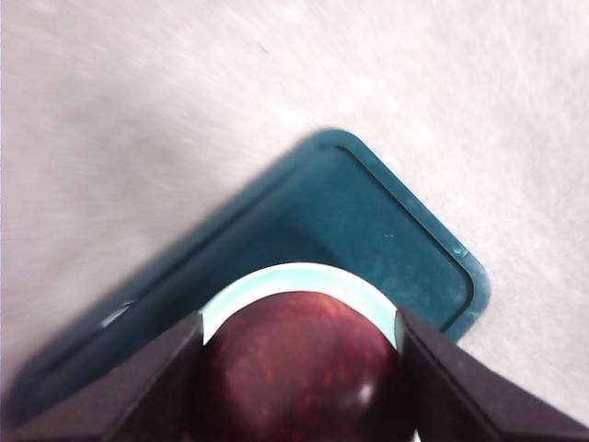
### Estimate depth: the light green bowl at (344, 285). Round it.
around 9 inches

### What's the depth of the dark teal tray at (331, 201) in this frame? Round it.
around 11 inches

